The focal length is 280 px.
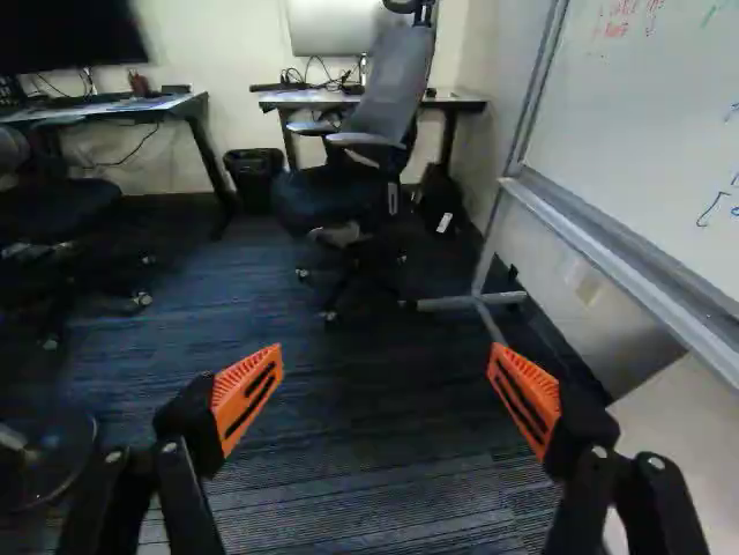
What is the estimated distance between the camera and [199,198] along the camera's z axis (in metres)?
2.161

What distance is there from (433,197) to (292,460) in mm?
1750

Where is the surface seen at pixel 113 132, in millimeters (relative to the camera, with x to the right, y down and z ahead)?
(-1777, -1050, 1795)

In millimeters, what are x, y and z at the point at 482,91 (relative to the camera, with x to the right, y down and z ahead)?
(615, -1176, 1626)

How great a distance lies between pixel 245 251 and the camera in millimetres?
1727

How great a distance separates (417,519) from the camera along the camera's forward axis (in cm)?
76.2

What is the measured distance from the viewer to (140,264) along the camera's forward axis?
5.197ft

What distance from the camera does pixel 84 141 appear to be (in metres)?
1.806

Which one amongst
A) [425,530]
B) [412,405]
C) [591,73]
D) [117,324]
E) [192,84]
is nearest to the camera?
[591,73]

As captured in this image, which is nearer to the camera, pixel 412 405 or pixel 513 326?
pixel 412 405

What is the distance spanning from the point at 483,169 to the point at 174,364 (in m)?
1.895

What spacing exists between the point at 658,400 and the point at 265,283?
1.580 meters

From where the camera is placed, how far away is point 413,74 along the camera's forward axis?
2.950ft

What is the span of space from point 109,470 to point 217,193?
2.286 metres

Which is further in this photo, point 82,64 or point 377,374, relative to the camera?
point 82,64

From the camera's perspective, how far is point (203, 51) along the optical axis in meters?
1.580

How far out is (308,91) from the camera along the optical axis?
5.320 feet

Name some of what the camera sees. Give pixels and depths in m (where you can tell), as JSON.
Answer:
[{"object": "office chair", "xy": [370, 128]}, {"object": "desk", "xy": [462, 103], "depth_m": 1.533}, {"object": "waste bin", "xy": [252, 178], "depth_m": 1.888}]
